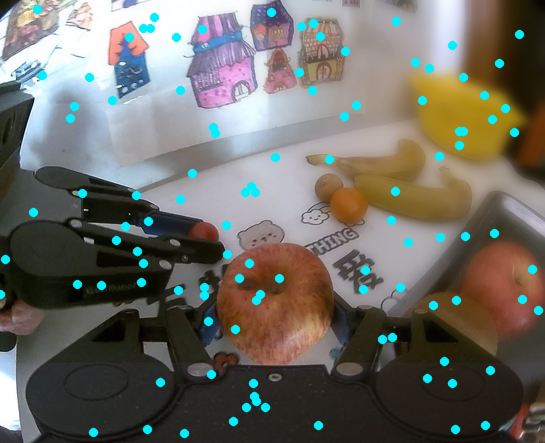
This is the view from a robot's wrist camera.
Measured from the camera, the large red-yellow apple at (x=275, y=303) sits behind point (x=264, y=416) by 5.7 cm.
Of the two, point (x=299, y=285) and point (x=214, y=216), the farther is point (x=214, y=216).
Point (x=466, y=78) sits 32.4 cm from the camera.
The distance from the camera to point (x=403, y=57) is 33.3 cm.
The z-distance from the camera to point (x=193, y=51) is 20.6 cm.
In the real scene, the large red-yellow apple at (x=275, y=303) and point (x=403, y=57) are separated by 47.7 cm, point to point.
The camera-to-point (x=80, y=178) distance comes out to 14.9 cm.
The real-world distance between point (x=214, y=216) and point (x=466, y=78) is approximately 53.5 cm.
